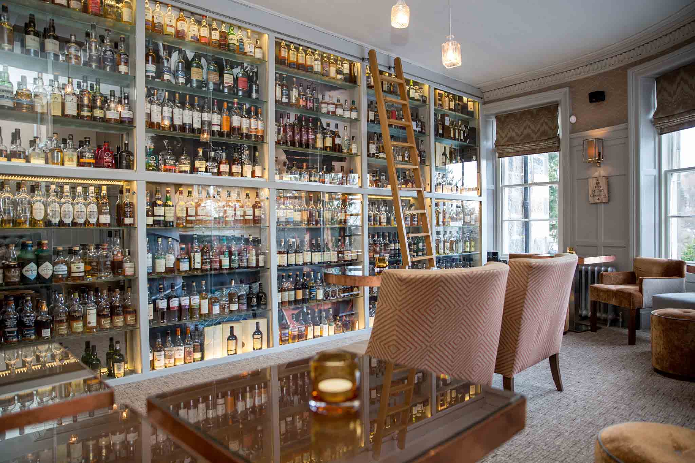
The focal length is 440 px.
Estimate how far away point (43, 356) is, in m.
1.86
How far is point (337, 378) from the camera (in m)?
1.10
